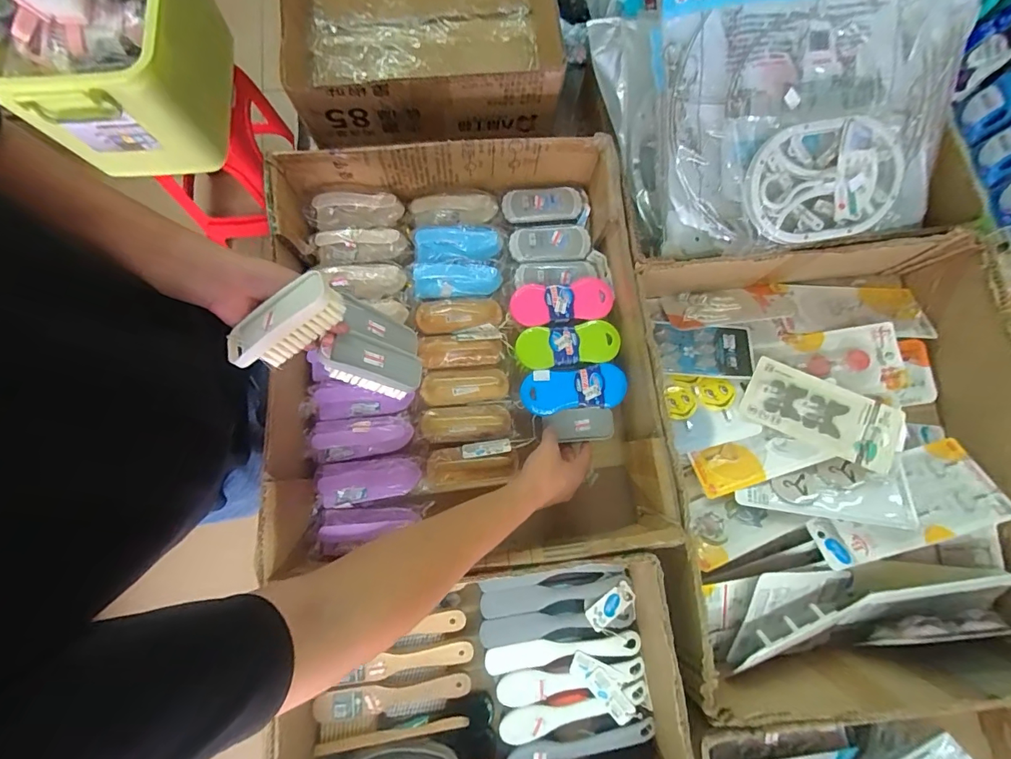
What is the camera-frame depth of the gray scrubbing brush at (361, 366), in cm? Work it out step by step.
Edge pixels: (314, 350), (420, 385)
Physical size across the view ≈ 13.0 cm
Size in pixels = √((420 - 314)² + (385 - 350)²) = 112 px
Focal length ≈ 440 px
Distance = focal length × physical size / size in pixels = 440 × 13.0 / 112 = 51.1 cm
